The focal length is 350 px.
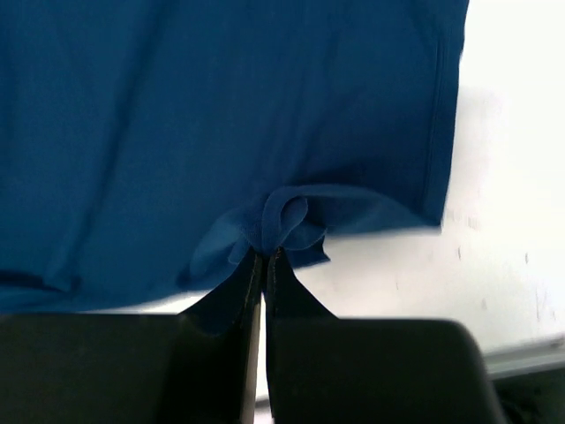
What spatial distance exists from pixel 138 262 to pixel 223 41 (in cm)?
18.8

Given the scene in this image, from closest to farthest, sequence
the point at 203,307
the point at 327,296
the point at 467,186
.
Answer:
the point at 203,307 → the point at 467,186 → the point at 327,296

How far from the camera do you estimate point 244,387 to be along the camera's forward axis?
6.6 cm

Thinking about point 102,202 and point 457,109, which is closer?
point 457,109

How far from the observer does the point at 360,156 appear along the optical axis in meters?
0.245

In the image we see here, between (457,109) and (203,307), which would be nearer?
(203,307)

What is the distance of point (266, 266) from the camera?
0.394 feet

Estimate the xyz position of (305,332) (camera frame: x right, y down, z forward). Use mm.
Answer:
(2, 11, 33)

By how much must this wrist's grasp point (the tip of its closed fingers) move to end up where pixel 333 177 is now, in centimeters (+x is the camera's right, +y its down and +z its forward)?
(4.3, -4.5, 10.3)

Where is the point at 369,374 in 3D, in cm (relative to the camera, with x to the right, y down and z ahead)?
(0.8, 1.4, 3.1)

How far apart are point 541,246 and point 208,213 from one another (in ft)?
0.842

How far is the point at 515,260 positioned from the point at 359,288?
0.399 feet

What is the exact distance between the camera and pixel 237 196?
10.45 inches

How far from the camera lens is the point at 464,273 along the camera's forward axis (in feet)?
0.901

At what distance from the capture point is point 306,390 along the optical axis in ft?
0.098

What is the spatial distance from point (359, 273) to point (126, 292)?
7.89 inches

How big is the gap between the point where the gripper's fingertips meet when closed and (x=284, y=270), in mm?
38

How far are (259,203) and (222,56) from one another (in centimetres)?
10.4

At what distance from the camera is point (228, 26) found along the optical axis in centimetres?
22.0

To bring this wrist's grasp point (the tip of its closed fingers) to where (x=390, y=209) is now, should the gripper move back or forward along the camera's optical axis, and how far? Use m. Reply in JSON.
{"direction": "forward", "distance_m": 0.099}

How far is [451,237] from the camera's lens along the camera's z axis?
26.4 cm

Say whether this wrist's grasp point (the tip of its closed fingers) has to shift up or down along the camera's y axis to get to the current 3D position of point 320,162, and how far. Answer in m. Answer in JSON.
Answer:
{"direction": "up", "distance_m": 0.056}

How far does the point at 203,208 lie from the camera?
0.891ft

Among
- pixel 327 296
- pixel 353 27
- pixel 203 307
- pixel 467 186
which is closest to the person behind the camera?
pixel 203 307

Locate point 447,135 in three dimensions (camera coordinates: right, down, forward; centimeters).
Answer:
(11.2, -5.6, 23.4)

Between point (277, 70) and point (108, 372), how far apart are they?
0.748 feet
